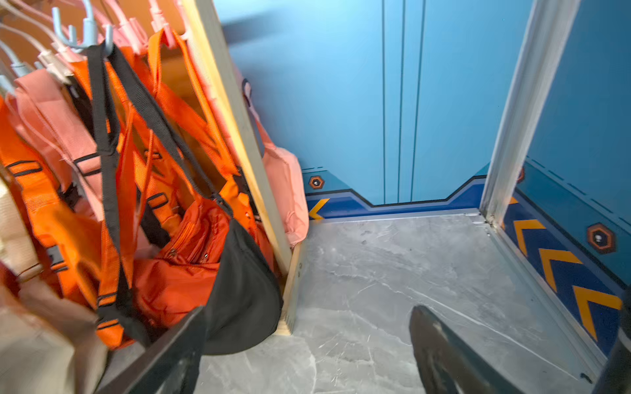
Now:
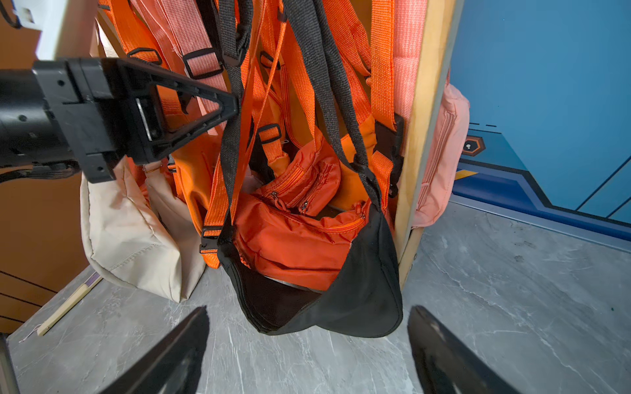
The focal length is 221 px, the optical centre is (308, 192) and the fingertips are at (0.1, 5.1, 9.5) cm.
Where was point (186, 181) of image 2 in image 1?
[72, 254]
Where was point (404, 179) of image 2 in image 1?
[256, 203]
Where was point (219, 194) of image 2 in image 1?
[110, 256]
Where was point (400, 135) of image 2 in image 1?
[243, 177]
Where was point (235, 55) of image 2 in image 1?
[108, 149]
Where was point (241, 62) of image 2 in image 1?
[113, 153]
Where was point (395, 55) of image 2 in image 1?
[225, 136]
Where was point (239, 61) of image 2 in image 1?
[111, 153]
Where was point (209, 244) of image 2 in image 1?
[107, 314]
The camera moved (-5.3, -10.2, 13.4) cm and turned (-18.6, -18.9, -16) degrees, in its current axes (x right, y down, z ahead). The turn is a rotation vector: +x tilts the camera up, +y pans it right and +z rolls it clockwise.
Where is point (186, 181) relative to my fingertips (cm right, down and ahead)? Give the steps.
Same point in image 1: (72, 254)
Lens distortion: small, but non-square pixels can throw off triangulation
Depth by eye: about 24.9 cm
Right of the camera = (x - centre x) * depth / focal length = (186 - 308) * 24.9 / 221 = -13.7 cm
Down from the camera = (y - centre y) * depth / focal length = (181 - 192) * 24.9 / 221 = -1.2 cm
From the fingertips = (right, down, depth) - fingertips = (-13.7, -1.2, 24.9) - (0.1, 5.1, 9.5) = (-13.8, -6.3, 15.4) cm
Between the fingers? no
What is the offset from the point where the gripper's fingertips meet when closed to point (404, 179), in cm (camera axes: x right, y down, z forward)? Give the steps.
Same point in image 1: (256, 203)
Lens distortion: small
Without the rotation = (256, 203) rotated by (18.6, 18.9, 16) degrees = (338, 126)
Disparity in x = 338 - 404 = -66 px
Pixels from centre = 338 - 308 = 30 px
Depth = (focal length * move right - pixels from centre * move ahead) / disparity = (221 * (-5.3) - 30 * 13.4) / (-66) = (-1171.3 - 402) / (-66) = -1573.3 / (-66) = 23.8 cm
Right of the camera = (x - centre x) * depth / focal length = (404 - 308) * 23.8 / 221 = 10.3 cm
Down from the camera = (y - centre y) * depth / focal length = (179 - 192) * 23.8 / 221 = -1.4 cm
From the fingertips = (right, down, depth) - fingertips = (10.3, -1.4, 23.8) - (0.1, 5.1, 9.5) = (10.2, -6.5, 14.3) cm
Between the fingers? no
